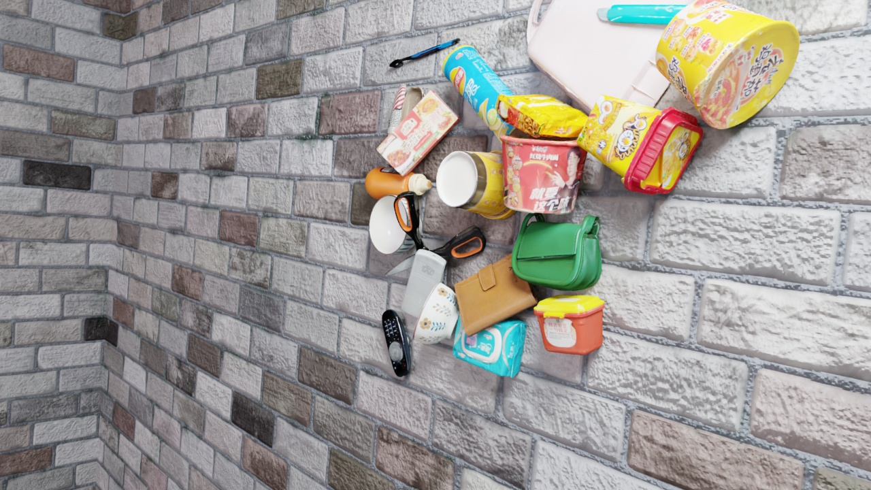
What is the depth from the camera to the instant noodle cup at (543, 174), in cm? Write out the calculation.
Opposite edges: (502, 161), (585, 161)
True size parallel to the image plane ≈ 12.7 cm
Size in the image = 585 − 502 = 83 px
Focal length ≈ 620 px
Depth = focal length × true size / size in the image = 620 × 12.7 / 83 = 94.9 cm
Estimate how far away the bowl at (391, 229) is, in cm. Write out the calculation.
Opposite edges: (391, 195), (391, 254)
True size parallel to the image plane ≈ 11.4 cm
Size in the image = 254 − 195 = 59 px
Depth = focal length × true size / size in the image = 620 × 11.4 / 59 = 119.8 cm
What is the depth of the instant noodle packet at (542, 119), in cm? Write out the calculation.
Opposite edges: (498, 115), (587, 118)
True size parallel to the image plane ≈ 13.4 cm
Size in the image = √((587 − 498)² + (118 − 115)²) = 89 px
Depth = focal length × true size / size in the image = 620 × 13.4 / 89 = 93.3 cm
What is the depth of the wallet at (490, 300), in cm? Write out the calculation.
Opposite edges: (460, 317), (529, 284)
True size parallel to the image plane ≈ 12.7 cm
Size in the image = √((529 − 460)² + (317 − 284)²) = 76 px
Depth = focal length × true size / size in the image = 620 × 12.7 / 76 = 103.6 cm
